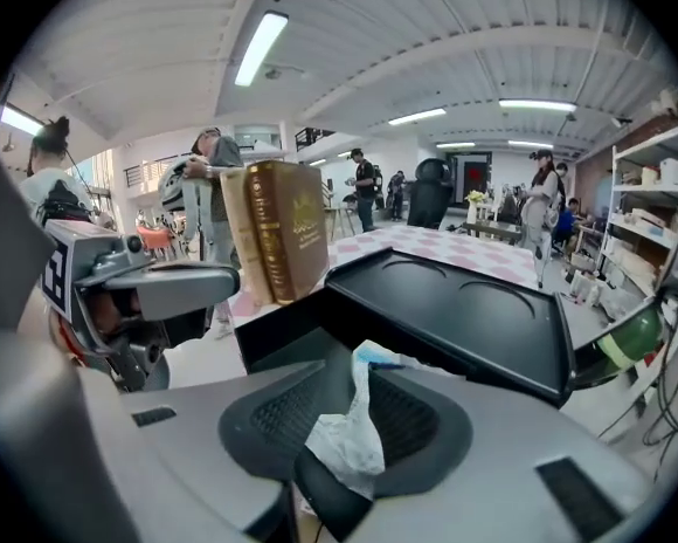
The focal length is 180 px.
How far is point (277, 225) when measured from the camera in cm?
23.8

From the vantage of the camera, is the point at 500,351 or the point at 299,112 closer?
the point at 500,351

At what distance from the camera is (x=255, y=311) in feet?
0.96

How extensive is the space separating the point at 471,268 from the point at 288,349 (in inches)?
17.17

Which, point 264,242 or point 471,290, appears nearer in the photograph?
point 471,290

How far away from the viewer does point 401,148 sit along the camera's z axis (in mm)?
4907

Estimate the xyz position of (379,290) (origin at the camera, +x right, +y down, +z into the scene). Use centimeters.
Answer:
(4.5, 2.2, 19.3)

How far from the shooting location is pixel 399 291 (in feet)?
0.62

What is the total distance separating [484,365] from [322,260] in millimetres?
343

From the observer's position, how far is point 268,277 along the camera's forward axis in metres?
0.29

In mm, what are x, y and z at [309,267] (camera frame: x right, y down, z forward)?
(-57, -8, 331)

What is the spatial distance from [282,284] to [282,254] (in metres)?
0.05

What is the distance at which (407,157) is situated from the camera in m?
4.96

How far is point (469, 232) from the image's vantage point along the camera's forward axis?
1.69m

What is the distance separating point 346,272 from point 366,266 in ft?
0.11

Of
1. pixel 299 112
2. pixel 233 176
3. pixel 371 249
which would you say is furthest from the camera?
pixel 299 112

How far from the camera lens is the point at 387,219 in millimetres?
5808

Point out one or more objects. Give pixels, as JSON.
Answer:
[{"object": "white packet", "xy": [345, 430]}]
